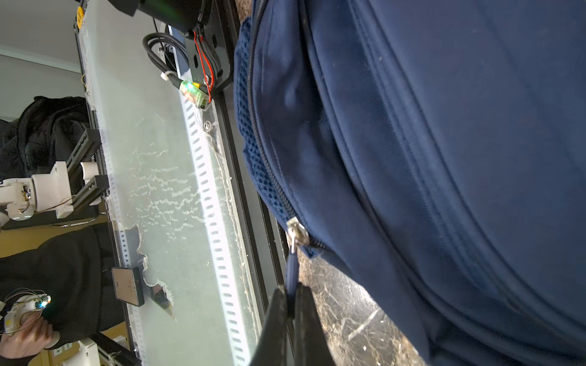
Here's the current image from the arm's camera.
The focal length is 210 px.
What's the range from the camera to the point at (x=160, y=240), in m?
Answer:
0.37 m
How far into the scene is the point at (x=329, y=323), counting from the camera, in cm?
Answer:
19 cm
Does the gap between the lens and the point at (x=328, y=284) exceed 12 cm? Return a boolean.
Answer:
true
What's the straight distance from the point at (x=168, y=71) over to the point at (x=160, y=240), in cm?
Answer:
26 cm
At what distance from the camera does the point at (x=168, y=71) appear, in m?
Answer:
0.27 m
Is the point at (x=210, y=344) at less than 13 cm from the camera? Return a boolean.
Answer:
false
